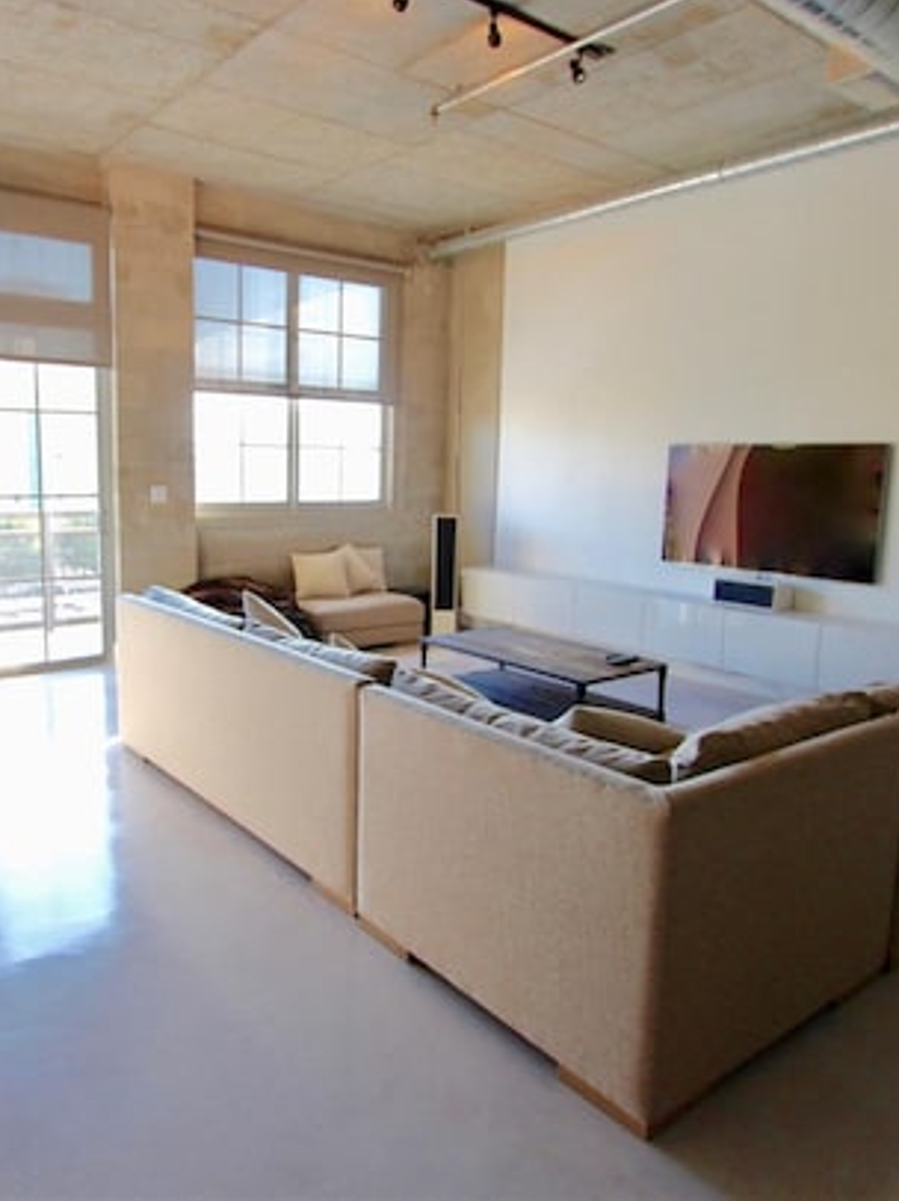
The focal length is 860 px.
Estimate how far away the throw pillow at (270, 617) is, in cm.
362.1
